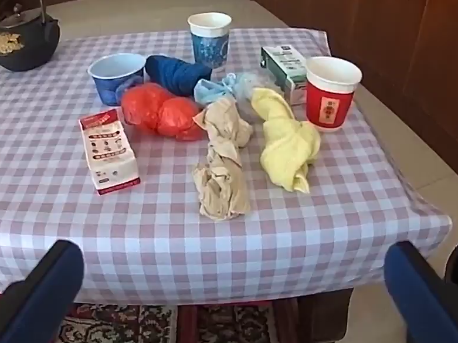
Question: Please work out how wide the red plastic bag at x=151, y=107 is.
[A] 5.2 cm
[B] 8.5 cm
Answer: [A] 5.2 cm

Question: In this image, which is closer: the blue towel at x=176, y=75 or the beige cloth at x=219, y=181?
[A] the beige cloth
[B] the blue towel
Answer: [A] the beige cloth

Question: Which object has the greater depth, the red plastic bag at x=151, y=107 or the black kettle?
[A] the black kettle
[B] the red plastic bag
Answer: [A] the black kettle

Question: How long is the red plastic bag at x=151, y=107 at its longest point?
[A] 33.5 cm
[B] 10.3 cm
[C] 18.6 cm
[D] 60.4 cm
Answer: [B] 10.3 cm

